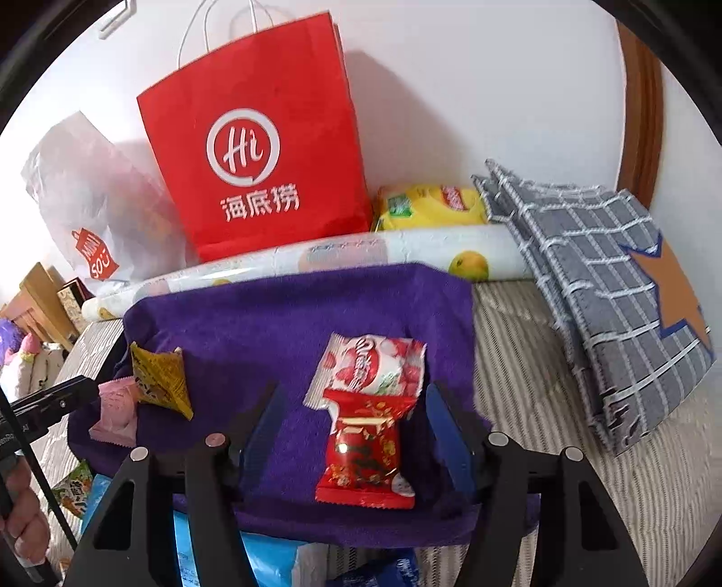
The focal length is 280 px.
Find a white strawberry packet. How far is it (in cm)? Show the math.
Pixel: (369, 363)
Edges: (315, 370), (423, 375)
Size in the image = √((423 − 315)² + (375 − 370)²) = 108 px
Real size ≈ 7.4 cm
Distance = focal length × real size / size in the image = 280 × 7.4 / 108 = 19.2 cm
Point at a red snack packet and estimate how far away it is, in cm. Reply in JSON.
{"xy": [362, 473], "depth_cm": 13.0}
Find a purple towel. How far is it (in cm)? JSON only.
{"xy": [247, 335], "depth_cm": 24.4}
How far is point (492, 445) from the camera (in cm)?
6.9
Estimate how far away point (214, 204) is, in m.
0.267
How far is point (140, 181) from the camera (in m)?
0.261
